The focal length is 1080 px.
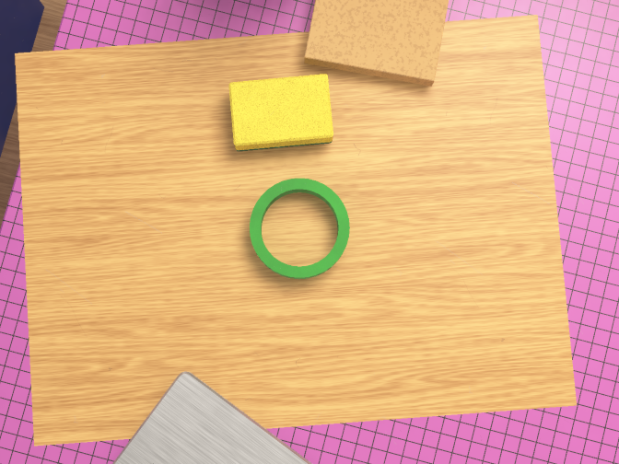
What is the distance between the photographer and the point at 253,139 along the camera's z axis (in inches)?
41.23

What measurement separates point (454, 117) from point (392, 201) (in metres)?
0.106

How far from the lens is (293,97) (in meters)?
1.052

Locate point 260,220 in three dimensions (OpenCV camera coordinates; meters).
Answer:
(-0.048, -0.011, 1.050)

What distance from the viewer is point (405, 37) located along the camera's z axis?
1.071 metres

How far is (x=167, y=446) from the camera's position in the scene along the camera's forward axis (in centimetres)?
103.9

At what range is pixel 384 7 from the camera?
3.523ft

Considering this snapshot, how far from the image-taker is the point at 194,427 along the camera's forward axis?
3.414ft

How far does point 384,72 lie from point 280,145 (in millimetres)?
126

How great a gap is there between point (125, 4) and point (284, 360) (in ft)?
1.300

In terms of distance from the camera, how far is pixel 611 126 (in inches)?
42.86

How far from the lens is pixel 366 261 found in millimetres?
1071

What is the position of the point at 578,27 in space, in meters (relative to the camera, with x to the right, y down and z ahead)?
(0.273, -0.208, 1.099)

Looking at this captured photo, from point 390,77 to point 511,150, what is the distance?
142mm

